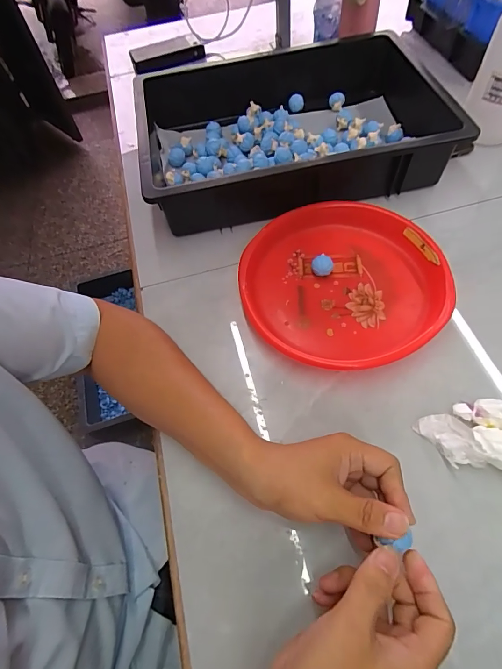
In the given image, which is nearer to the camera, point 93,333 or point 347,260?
point 93,333

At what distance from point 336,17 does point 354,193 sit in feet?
1.30

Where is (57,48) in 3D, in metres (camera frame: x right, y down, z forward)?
(-1.134, -1.680, 2.161)

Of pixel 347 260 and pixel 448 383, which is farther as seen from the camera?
pixel 347 260

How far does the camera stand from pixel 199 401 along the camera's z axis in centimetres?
34.8

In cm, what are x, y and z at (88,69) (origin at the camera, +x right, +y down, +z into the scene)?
(-93.6, -152.2, 211.8)

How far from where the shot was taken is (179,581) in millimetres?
338

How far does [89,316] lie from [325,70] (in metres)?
0.58

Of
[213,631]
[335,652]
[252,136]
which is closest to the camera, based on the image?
[335,652]

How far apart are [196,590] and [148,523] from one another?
177mm

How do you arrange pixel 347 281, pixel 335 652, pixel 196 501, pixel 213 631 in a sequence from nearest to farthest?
pixel 335 652 < pixel 213 631 < pixel 196 501 < pixel 347 281

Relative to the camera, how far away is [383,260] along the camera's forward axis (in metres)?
0.50

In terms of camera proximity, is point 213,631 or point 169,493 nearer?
point 213,631

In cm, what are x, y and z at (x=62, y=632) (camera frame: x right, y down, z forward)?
(-16.6, 26.3, 32.6)

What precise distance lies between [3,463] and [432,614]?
347 mm

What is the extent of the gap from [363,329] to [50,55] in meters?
2.74

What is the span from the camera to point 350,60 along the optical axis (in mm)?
623

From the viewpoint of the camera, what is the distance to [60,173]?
1.83 meters

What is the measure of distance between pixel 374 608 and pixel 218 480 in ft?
0.60

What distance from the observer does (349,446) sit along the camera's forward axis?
1.004 feet

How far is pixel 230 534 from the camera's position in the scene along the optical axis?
0.35 m

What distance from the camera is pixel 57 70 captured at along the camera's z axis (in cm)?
221.7

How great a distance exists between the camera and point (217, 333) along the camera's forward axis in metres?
0.47
